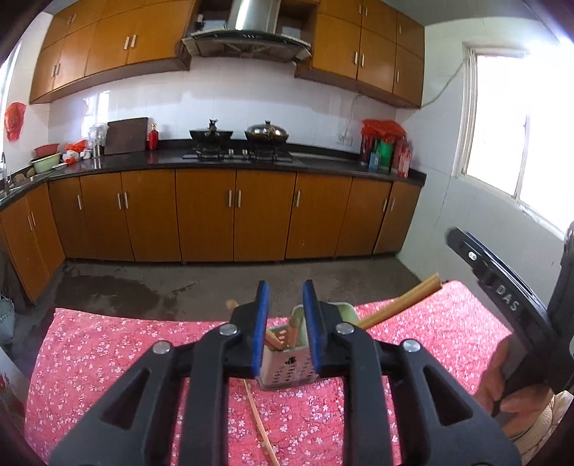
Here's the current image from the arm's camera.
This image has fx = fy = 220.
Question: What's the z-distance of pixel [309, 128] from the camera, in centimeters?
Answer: It's about 178.8 centimeters away.

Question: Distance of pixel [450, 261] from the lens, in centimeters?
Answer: The depth is 140.0 centimeters.

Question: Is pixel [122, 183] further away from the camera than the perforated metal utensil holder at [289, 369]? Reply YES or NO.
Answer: YES

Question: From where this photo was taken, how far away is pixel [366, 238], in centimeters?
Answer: 176.8 centimeters from the camera.

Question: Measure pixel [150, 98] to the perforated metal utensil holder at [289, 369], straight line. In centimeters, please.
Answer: Best guess: 202.5 centimeters.

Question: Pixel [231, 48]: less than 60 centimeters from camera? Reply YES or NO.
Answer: NO

